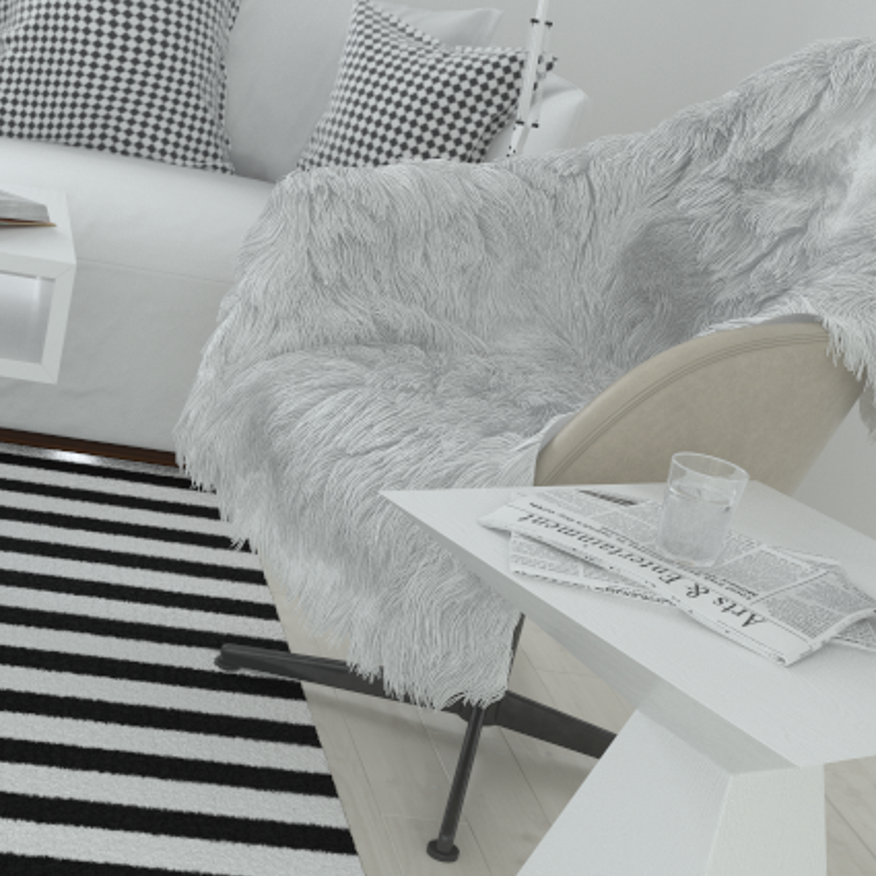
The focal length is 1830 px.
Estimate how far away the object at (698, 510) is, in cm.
159.8
